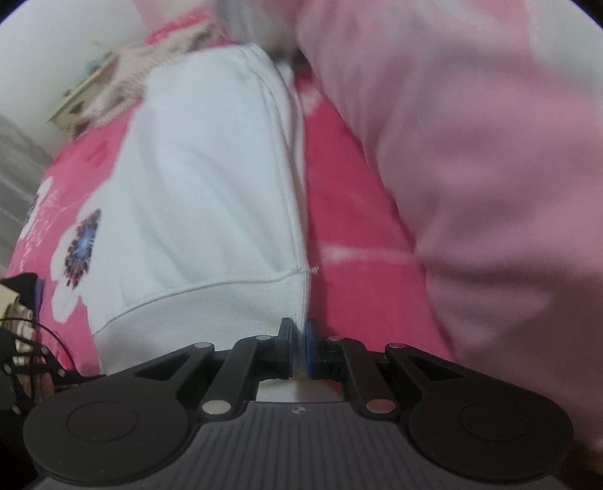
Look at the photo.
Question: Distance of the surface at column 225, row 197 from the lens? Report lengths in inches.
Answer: around 8 inches

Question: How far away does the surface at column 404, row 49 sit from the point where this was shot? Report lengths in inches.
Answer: around 3 inches

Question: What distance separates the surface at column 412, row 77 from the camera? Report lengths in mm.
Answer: around 83 millimeters

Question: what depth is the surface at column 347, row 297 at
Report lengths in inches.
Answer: around 7 inches

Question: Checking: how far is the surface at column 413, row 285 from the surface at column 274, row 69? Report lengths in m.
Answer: around 0.28 meters

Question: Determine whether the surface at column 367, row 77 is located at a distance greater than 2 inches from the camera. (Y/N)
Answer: Y

